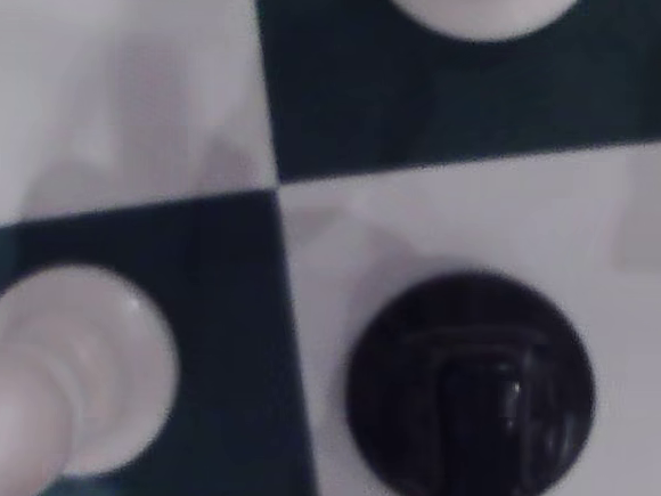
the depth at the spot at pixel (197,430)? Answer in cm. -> roughly 12.7 cm
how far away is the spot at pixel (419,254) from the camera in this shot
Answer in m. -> roughly 0.123 m
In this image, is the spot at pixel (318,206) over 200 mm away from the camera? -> no
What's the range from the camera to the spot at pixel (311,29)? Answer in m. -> roughly 0.122 m
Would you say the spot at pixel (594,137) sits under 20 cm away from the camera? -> yes
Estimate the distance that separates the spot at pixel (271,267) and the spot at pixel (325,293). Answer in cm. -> roughly 0.5 cm
